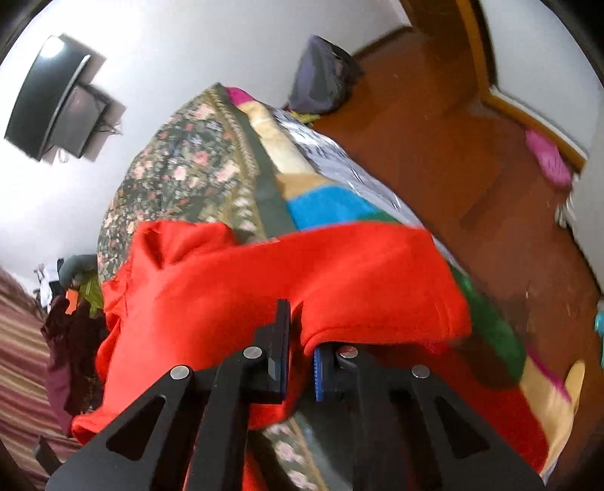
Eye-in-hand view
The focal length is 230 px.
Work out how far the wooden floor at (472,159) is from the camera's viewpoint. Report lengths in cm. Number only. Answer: 57
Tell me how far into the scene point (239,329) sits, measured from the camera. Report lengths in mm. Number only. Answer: 116
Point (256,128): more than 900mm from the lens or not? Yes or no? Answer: No.
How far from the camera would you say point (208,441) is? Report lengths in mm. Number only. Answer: 38
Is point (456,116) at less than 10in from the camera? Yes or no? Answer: No.
